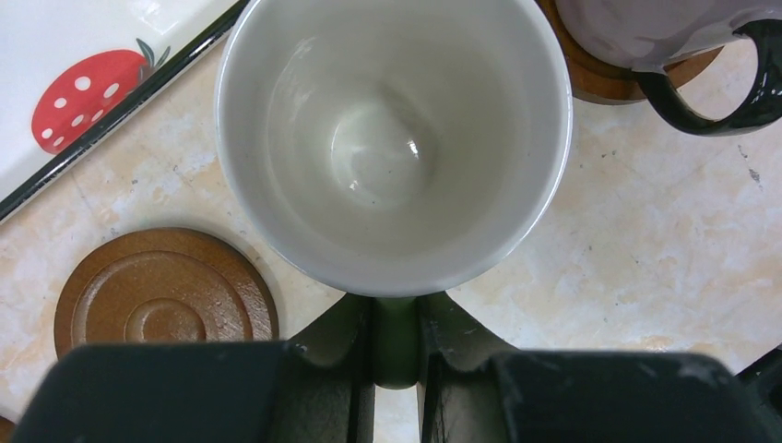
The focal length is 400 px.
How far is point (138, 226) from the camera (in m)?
0.204
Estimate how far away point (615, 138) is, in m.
0.204
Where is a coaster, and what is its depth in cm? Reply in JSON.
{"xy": [164, 288], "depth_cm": 19.7}
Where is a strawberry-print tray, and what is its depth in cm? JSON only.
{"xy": [93, 53], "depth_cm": 19.3}
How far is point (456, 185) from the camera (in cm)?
11.6
